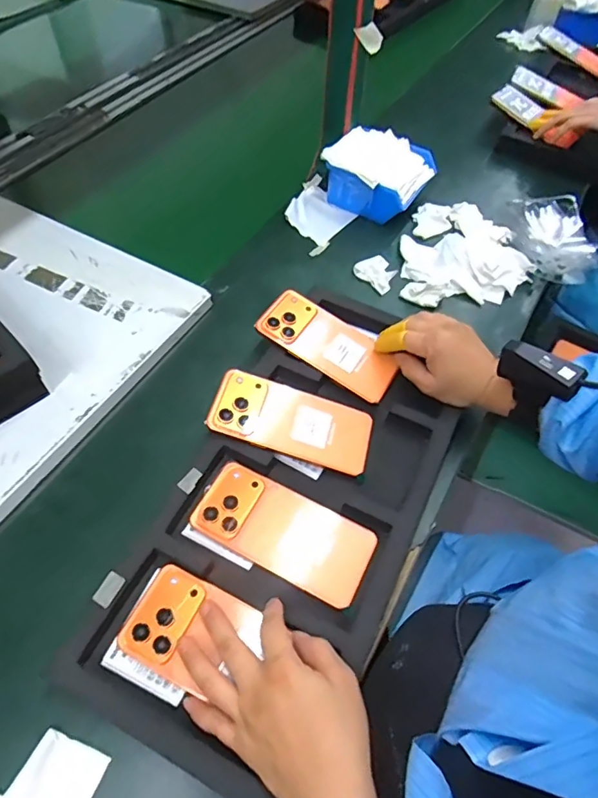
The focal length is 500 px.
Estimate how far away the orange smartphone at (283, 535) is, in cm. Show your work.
Edge pixels: (204, 492), (363, 576)
True span parallel to the image plane: about 16.7 cm
Span in pixels = sqrt((363 - 204)^2 + (576 - 492)^2) = 180 px
Distance = focal length * true span / span in pixels = 500 * 16.7 / 180 = 46.4 cm
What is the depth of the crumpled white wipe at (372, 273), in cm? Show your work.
Edge pixels: (356, 263), (390, 289)
True span parallel to the image plane: about 5.9 cm
Span in pixels = sqrt((390 - 356)^2 + (289 - 263)^2) = 43 px
Distance = focal length * true span / span in pixels = 500 * 5.9 / 43 = 68.6 cm
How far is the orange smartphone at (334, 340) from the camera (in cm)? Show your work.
Edge pixels: (269, 306), (390, 383)
True span parallel to the image plane: about 16.5 cm
Span in pixels = sqrt((390 - 269)^2 + (383 - 306)^2) = 143 px
Distance = focal length * true span / span in pixels = 500 * 16.5 / 143 = 57.7 cm
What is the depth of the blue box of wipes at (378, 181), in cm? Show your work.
Edge pixels: (321, 159), (434, 159)
True span parallel to the image plane: about 17.1 cm
Span in pixels = 434 - 321 = 113 px
Distance = focal length * true span / span in pixels = 500 * 17.1 / 113 = 75.7 cm
